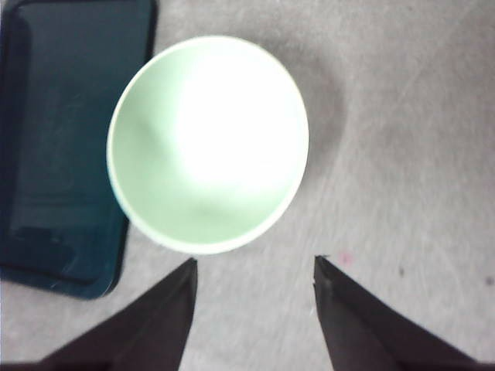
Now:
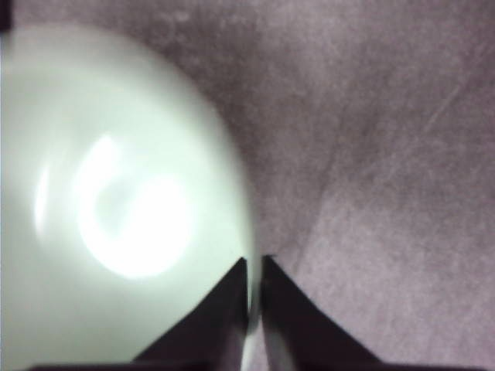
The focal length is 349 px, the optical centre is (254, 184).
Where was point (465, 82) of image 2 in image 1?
[421, 73]
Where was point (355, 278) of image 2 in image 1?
[364, 192]
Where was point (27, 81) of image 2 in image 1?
[177, 74]
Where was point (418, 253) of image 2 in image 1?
[401, 174]
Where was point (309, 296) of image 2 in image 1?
[335, 206]
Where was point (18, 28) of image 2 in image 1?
[157, 54]
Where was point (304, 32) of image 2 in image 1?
[329, 51]
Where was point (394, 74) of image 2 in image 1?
[381, 71]
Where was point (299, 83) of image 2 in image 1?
[326, 78]
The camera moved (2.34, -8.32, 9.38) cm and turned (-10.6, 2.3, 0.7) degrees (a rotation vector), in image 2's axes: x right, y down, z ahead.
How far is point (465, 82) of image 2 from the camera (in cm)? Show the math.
Same point in image 1: (421, 73)
Lens distortion: small
With the camera's turn undone = (421, 73) rotated by (10.6, -2.3, -0.7) degrees = (415, -3)
Shift in y = -3 - 82 = -85 px
Pixels from centre = -3 - 184 = -187 px
Depth = (focal length × move down - pixels from centre × move ahead) / shift = (349 × (-8.32) - (-187) × 9.38) / (-85) = (-2903.68 - (-1754.06)) / (-85) = -1149.62 / (-85) = 13.5 cm
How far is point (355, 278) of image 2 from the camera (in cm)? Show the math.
Same point in image 1: (364, 192)
Lens distortion: small
With the camera's turn undone = (364, 192) rotated by (10.6, -2.3, -0.7) degrees = (350, 126)
Shift in y = 126 - 278 = -152 px
Pixels from centre = 126 - 184 = -58 px
Depth = (focal length × move down - pixels from centre × move ahead) / shift = (349 × (-8.32) - (-58) × 9.38) / (-152) = (-2903.68 - (-544.04)) / (-152) = -2359.64 / (-152) = 15.5 cm
